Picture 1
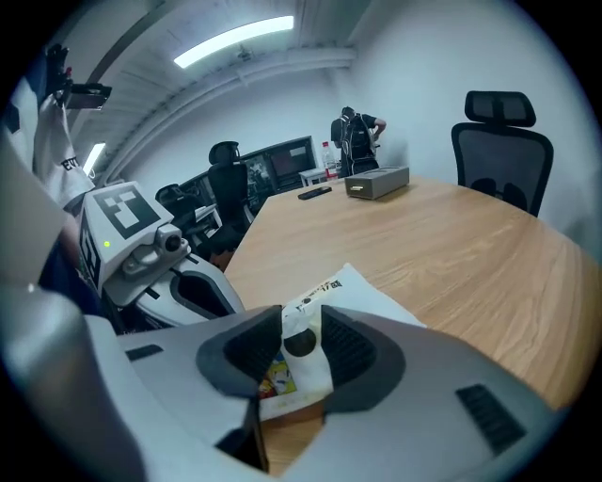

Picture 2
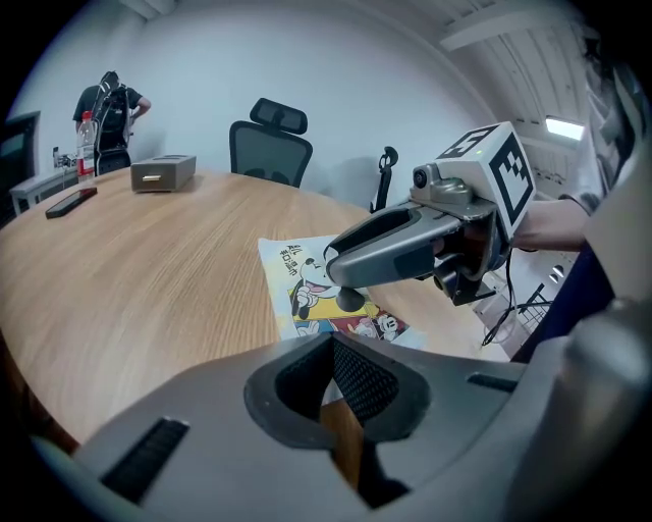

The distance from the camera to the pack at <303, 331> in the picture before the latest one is 113 millimeters.
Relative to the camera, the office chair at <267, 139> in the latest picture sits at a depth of 743 millimeters.
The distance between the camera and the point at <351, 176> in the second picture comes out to 1395 millimeters.
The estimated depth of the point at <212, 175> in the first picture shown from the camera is 814 millimeters.
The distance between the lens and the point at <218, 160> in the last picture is 1065 millimeters.
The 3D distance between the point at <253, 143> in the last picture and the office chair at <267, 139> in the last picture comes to 90 millimeters.
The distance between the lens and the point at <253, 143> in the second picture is 710 millimeters.
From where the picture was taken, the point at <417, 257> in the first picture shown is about 172 millimeters away.
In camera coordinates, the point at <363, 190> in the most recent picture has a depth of 1489 millimeters.
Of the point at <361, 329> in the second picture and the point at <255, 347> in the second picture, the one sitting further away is the point at <361, 329> in the second picture.
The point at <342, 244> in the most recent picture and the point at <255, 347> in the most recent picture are 121 millimeters apart.
